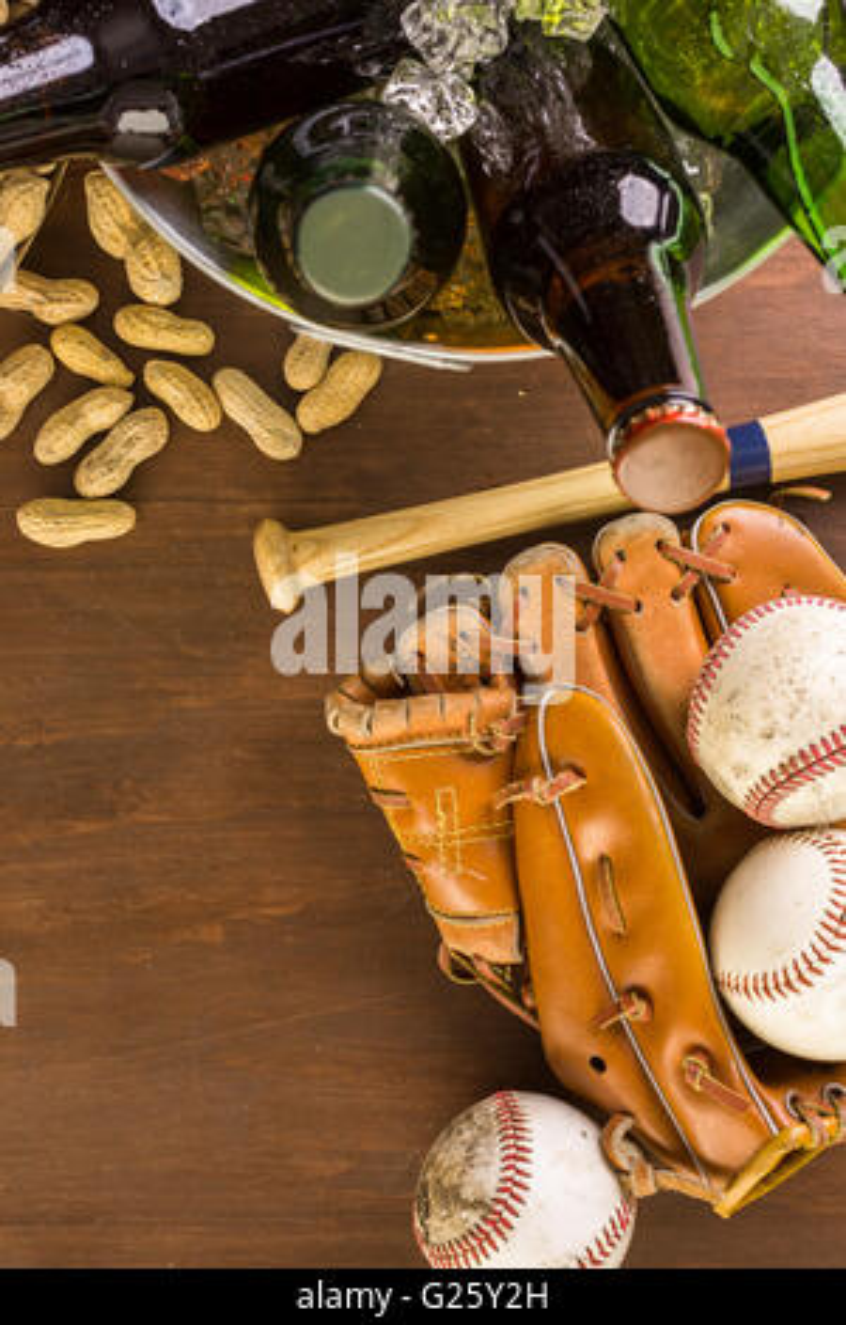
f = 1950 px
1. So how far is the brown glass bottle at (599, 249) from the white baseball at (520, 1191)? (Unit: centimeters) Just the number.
33.8
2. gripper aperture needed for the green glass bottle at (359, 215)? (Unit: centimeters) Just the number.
6.2
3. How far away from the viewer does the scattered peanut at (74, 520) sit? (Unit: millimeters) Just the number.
737
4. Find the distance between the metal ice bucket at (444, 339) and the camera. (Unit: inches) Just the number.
24.7
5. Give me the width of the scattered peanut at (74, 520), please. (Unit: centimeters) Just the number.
1.7
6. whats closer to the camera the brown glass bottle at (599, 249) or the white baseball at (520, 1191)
brown glass bottle
